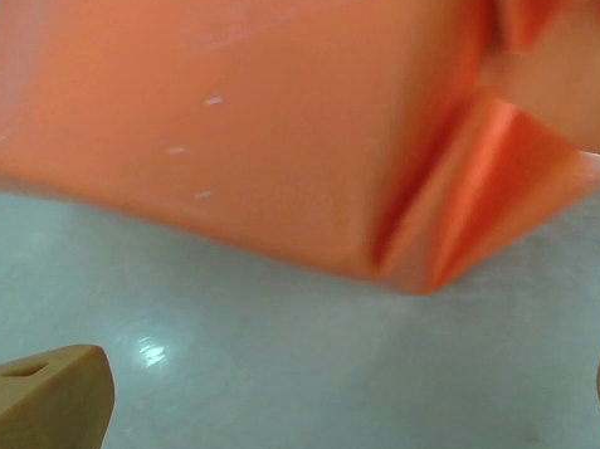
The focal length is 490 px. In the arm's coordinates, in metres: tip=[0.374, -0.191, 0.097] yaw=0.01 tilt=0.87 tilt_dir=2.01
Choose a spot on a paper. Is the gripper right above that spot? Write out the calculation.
Paper: at (250, 47)
Where the gripper would land: (455, 353)
Error right in the image ≈ -0.035 m
Error up in the image ≈ 0.082 m
Image right, in the arm's axes = (cos(yaw), sin(yaw)) = (cos(0.01), sin(0.01)) = (1.000, 0.010)
Image up, in the arm's axes = (-sin(yaw), cos(yaw)) = (-0.010, 1.000)
Move = error right × image right + error up × image up = -0.035 × (1.000, 0.010) + 0.082 × (-0.010, 1.000) = (-0.036, 0.082) m
Target = tip + move = (0.374, -0.191) + (-0.036, 0.082) = (0.338, -0.109) m
Distance to move = √((-0.036)² + 0.082²) = 0.090 m
Lined up (within 0.02 m)? 0.090 ≥ 0.02, so no
